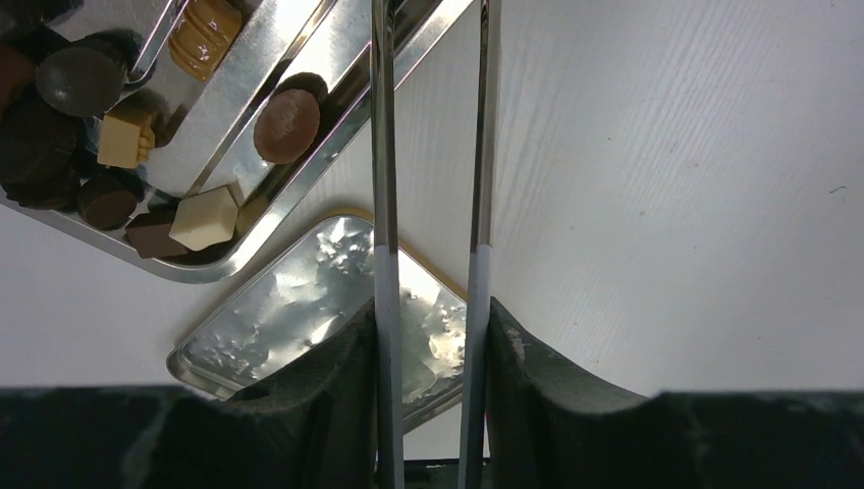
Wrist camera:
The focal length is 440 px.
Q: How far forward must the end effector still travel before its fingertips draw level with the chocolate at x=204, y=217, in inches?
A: It's 2.6 inches.
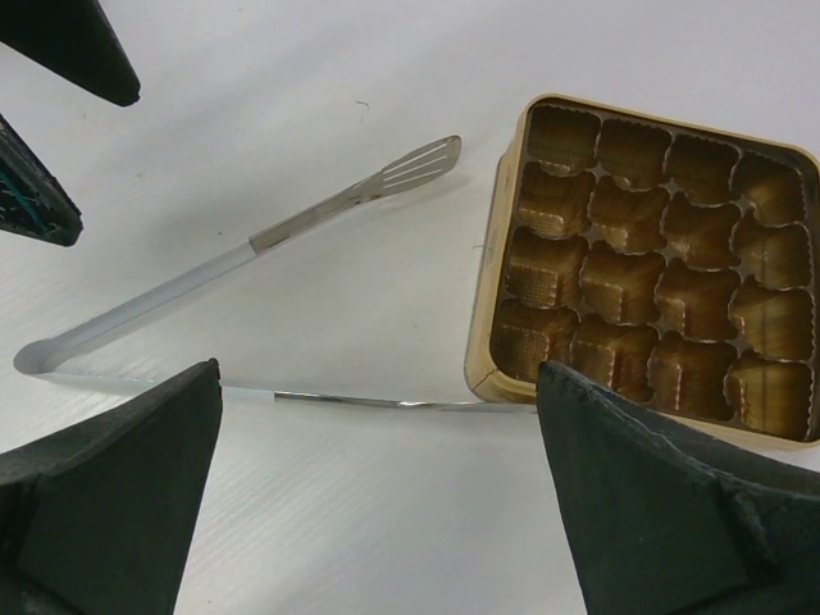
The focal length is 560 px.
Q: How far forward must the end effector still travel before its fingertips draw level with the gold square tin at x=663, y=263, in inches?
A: It's 5.1 inches.
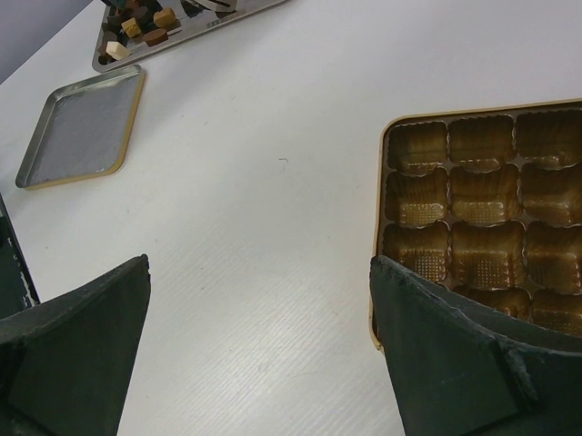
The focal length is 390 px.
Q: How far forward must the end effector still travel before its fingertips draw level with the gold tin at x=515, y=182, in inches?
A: It's 4.0 inches.
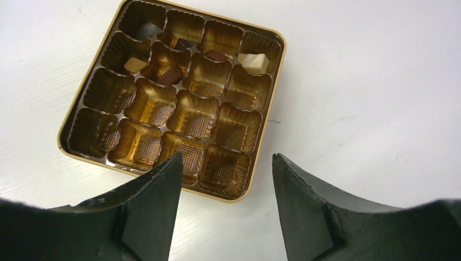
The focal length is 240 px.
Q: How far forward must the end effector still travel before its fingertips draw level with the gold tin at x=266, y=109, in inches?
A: It's 3.1 inches.
